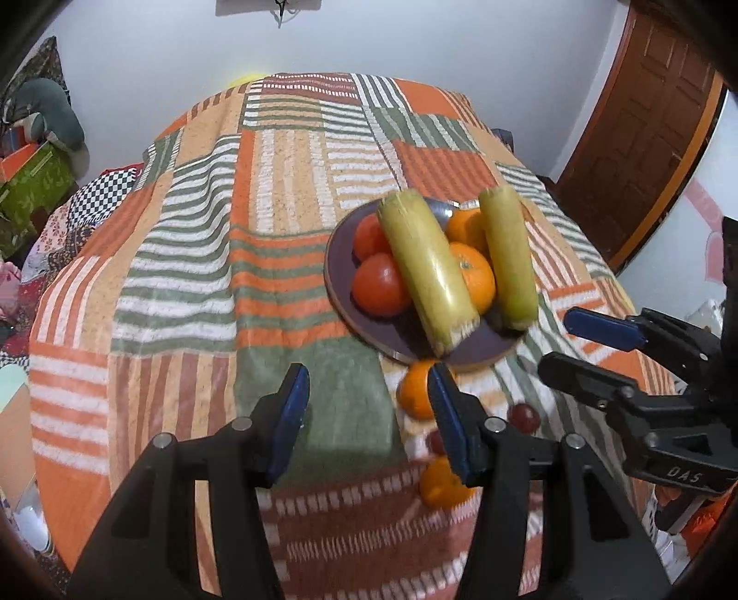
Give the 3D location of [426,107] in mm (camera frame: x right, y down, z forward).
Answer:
(115, -386, 471)

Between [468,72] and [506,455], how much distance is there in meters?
1.585

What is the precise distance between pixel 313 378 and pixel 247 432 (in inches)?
4.54

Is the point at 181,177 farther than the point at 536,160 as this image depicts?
No

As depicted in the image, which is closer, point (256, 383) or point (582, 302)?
point (256, 383)

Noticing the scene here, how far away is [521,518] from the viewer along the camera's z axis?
4.0 centimetres

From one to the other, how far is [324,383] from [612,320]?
190mm

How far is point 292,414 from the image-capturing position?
87mm

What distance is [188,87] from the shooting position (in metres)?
0.727

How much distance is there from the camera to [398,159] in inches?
13.96

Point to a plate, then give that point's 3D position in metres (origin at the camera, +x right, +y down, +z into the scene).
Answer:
(339,296), at (-0.023, -0.002, 0.212)

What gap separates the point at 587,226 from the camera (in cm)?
154.7

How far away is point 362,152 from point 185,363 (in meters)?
0.332

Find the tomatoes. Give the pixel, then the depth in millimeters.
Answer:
[381,284], 194 millimeters

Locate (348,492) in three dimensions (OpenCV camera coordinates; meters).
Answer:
(-0.012, 0.113, 0.137)

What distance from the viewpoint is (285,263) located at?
9.36 inches

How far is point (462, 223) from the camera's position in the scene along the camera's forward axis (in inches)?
9.18

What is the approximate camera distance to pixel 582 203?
1552 mm

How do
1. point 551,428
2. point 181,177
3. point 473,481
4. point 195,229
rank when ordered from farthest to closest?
point 181,177
point 195,229
point 551,428
point 473,481
